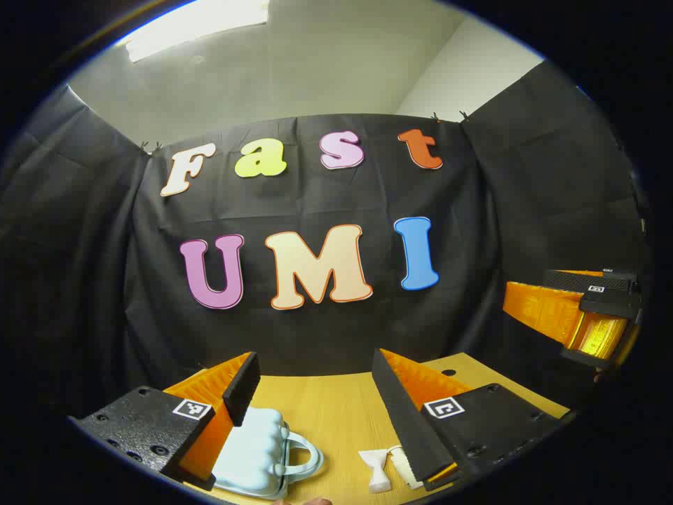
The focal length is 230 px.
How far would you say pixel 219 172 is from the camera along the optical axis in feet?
2.711

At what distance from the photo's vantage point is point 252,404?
487mm

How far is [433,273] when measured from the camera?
79.9 cm

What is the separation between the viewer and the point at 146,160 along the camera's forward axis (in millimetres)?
834

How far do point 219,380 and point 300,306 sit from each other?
26.64 inches

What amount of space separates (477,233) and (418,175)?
37.2 centimetres

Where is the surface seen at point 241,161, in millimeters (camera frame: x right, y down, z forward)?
(-406, -455, 844)

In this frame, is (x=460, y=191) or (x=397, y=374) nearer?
(x=397, y=374)

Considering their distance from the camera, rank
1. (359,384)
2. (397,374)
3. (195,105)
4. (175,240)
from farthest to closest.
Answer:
(195,105) → (175,240) → (359,384) → (397,374)

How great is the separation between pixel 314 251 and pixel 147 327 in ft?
2.823

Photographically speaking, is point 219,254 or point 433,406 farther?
point 219,254

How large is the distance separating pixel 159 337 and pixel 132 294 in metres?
0.260

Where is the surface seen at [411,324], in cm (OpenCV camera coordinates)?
(28.5, 30.2, 77.1)

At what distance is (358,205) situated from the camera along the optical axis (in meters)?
0.816

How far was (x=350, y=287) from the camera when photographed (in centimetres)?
76.7

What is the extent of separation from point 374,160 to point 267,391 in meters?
1.053

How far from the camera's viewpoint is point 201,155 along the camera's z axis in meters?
0.849

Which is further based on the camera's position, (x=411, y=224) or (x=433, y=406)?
(x=411, y=224)

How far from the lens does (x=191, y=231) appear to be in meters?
0.765

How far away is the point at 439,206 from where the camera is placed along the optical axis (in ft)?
2.736

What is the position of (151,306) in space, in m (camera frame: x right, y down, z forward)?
(-0.801, 0.269, 0.707)

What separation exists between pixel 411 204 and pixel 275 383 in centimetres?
90.2

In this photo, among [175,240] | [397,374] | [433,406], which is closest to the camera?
[433,406]
